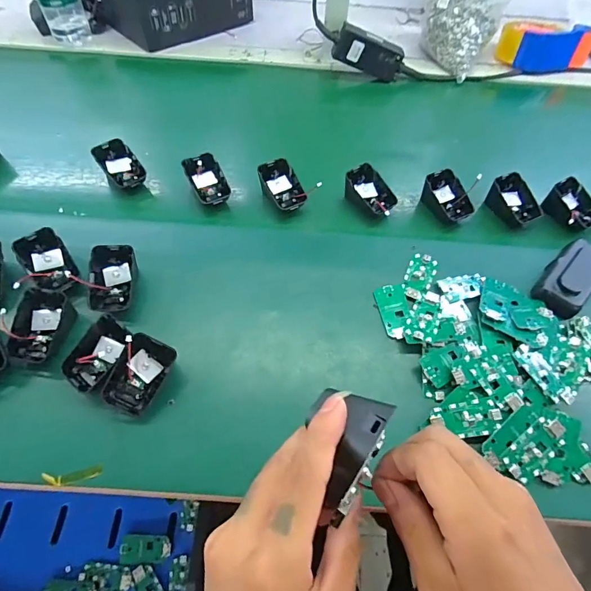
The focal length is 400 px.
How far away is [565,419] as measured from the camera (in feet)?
1.191

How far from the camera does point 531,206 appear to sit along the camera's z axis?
51.5 cm

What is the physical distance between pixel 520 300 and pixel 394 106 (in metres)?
0.483

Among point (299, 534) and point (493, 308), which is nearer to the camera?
point (299, 534)

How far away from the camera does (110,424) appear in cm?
35.8

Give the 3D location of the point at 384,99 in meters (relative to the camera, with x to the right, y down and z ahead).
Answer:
(0.167, -0.369, 0.743)

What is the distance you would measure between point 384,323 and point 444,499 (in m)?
0.254

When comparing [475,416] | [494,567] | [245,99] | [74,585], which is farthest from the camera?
[245,99]

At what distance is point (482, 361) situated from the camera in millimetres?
386

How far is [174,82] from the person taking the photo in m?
0.817

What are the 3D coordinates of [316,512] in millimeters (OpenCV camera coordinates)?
(9, 97, 177)

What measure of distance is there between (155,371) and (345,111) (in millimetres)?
624

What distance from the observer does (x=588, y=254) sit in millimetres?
466

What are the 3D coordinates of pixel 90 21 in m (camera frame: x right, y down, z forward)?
(-0.385, -0.516, 0.743)

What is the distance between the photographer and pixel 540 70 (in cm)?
75.1

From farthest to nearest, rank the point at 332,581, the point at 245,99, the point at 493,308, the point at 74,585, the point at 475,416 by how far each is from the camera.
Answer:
the point at 245,99
the point at 74,585
the point at 493,308
the point at 475,416
the point at 332,581

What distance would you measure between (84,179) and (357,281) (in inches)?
15.33

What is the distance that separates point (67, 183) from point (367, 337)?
44.2 centimetres

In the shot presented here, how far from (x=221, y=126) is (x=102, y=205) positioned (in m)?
0.451

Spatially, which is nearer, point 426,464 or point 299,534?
point 299,534

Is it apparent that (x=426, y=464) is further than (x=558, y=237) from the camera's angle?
No

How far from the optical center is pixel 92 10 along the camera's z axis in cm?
74.7

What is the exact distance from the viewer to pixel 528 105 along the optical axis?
0.795 metres
